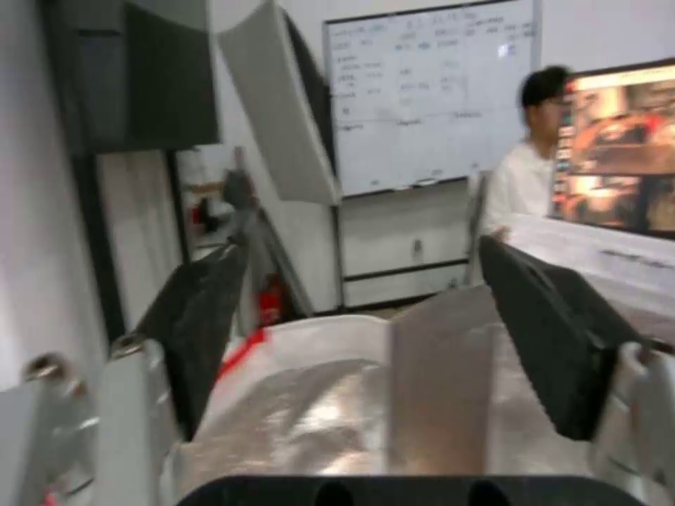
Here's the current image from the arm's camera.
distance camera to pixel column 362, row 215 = 284.5 cm
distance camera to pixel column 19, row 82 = 65.7 cm
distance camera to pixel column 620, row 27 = 253.1 cm
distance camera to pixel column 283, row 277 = 271.5 cm
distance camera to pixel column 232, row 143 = 262.4 cm
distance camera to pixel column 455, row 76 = 255.3 cm
